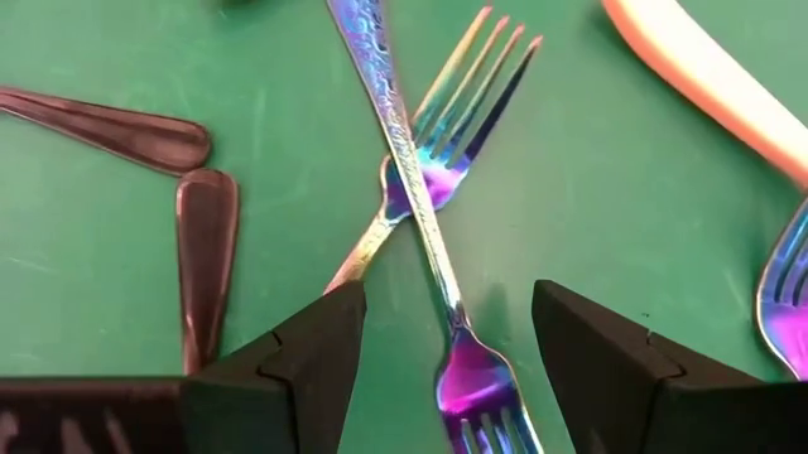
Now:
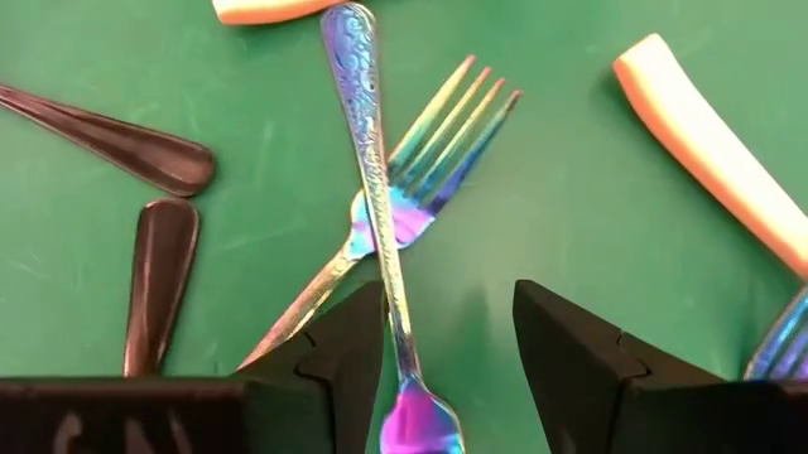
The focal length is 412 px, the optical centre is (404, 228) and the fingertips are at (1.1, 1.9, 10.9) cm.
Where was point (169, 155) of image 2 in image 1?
[164, 137]
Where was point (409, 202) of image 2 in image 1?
[437, 162]
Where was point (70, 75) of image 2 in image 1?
[47, 66]
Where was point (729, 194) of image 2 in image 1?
[728, 113]
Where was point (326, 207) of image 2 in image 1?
[340, 175]
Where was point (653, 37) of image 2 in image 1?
out of view
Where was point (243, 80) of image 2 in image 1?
[228, 51]
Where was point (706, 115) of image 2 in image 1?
[698, 36]
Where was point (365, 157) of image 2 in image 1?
[387, 118]
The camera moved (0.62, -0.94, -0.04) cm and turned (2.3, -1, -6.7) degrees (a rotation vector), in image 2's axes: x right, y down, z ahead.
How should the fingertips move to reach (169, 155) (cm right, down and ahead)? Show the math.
Match in image 1: (164, 137)
Lens distortion: small
Corrected for the turn = (164, 137) rotated by (-2.3, 1, 6.7) degrees = (187, 129)
Disparity in y = 129 - 155 = -26 px
Pixels from centre = 129 - 228 = -99 px
Depth = (focal length * move down - pixels from centre * move ahead) / disparity = (412 * (-0.94) - (-99) * (-0.04)) / (-26) = (-387.28 - 3.96) / (-26) = -391.24 / (-26) = 15.0 cm
Right of the camera: about -8.7 cm
Down from the camera: about -2.7 cm
Offset = (right, down, depth) - fingertips = (-8.7, -2.7, 15.0) - (1.1, 1.9, 10.9) = (-9.8, -4.6, 4.1) cm
Between the fingers? no
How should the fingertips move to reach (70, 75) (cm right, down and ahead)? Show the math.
Match in image 1: (47, 66)
Lens distortion: small
Corrected for the turn = (47, 66) rotated by (-2.3, 1, 6.7) degrees = (85, 48)
Disparity in y = 48 - 75 = -27 px
Pixels from centre = 48 - 228 = -180 px
Depth = (focal length * move down - pixels from centre * move ahead) / disparity = (412 * (-0.94) - (-180) * (-0.04)) / (-27) = (-387.28 - 7.2) / (-27) = -394.48 / (-27) = 14.6 cm
Right of the camera: about -12.0 cm
Down from the camera: about -5.5 cm
Offset = (right, down, depth) - fingertips = (-12.0, -5.5, 14.6) - (1.1, 1.9, 10.9) = (-13.1, -7.4, 3.7) cm
Between the fingers? no
